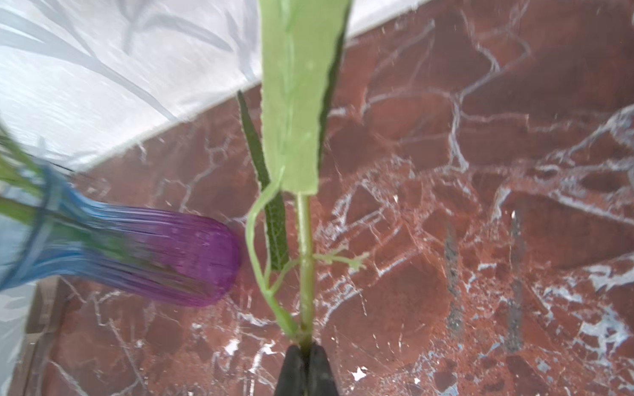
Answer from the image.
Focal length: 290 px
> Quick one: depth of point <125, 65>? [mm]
~468 mm
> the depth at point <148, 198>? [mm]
~512 mm
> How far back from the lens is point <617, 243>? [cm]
~23.2 cm
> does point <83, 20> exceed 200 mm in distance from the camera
yes
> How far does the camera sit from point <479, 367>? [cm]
~24.3 cm
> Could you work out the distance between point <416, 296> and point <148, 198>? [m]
~0.474 m
